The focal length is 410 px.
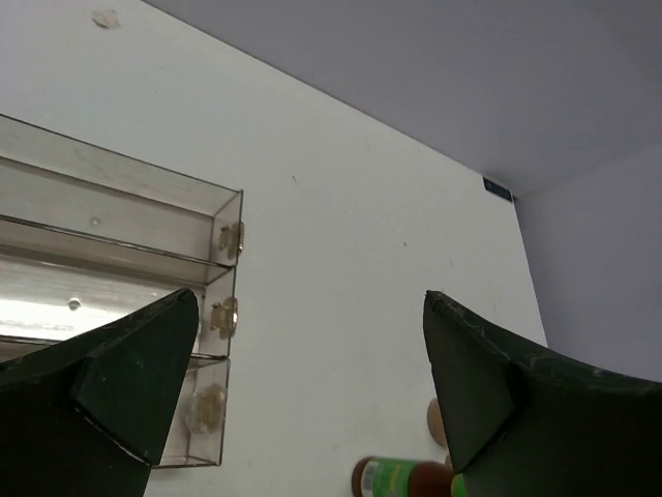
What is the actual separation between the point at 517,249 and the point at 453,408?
0.820 m

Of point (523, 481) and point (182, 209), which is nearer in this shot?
point (523, 481)

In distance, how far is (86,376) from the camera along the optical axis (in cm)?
8.2

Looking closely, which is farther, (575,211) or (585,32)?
(575,211)

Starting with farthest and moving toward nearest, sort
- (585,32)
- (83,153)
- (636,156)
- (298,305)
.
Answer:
1. (636,156)
2. (585,32)
3. (298,305)
4. (83,153)

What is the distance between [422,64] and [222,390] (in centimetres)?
50.7

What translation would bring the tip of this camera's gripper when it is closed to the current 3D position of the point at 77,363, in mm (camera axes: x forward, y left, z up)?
(-70, 43, -5)

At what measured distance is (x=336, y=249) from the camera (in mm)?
531

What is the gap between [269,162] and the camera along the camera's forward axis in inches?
20.00

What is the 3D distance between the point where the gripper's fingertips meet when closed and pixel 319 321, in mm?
334

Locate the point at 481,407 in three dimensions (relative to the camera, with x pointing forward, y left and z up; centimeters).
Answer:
(9.2, -3.6, -3.5)

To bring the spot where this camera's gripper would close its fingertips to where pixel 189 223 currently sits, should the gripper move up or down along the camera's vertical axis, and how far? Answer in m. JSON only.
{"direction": "up", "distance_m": 0.047}

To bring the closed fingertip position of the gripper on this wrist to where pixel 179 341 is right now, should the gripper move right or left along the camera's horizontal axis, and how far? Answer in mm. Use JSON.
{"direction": "left", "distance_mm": 42}

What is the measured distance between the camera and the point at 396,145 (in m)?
0.691

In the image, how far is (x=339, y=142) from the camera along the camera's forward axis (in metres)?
0.601

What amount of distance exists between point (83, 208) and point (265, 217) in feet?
0.616

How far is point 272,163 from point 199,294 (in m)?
0.201

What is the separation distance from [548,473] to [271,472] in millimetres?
374

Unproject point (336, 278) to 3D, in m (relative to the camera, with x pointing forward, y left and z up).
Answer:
(0.516, -0.017, -0.032)

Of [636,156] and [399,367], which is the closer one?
[399,367]

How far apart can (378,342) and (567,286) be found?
545 mm

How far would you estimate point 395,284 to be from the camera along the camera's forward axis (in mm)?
580

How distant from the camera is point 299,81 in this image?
1.936 ft

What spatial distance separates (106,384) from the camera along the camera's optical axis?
0.291 ft

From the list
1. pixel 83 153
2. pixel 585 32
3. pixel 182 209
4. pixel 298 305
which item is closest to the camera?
pixel 83 153

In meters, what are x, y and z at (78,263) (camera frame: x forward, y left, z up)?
(0.342, 0.208, -0.009)

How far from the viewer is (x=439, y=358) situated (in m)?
0.126
